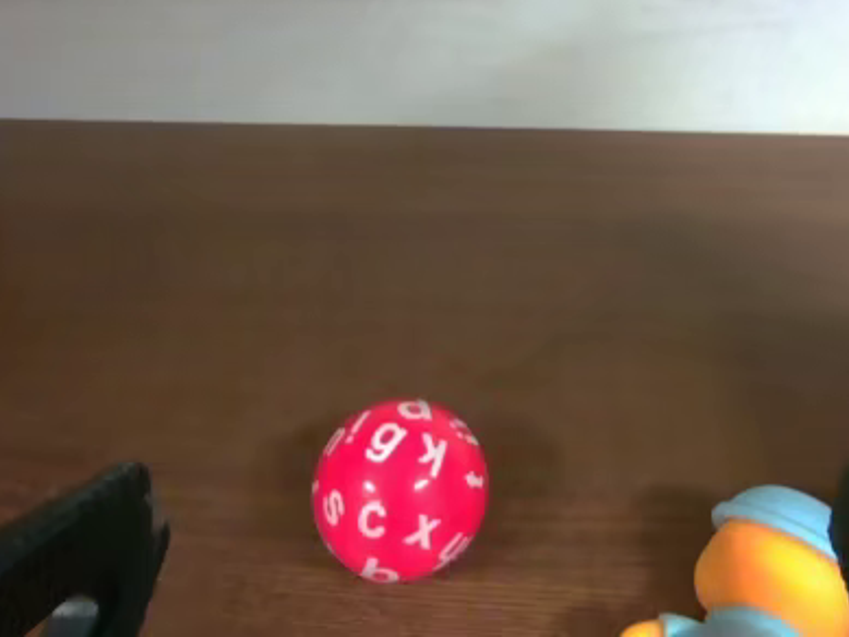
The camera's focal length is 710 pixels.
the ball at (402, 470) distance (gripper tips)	14.3 cm
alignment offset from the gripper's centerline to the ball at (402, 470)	3.2 cm to the left, 9.4 cm down
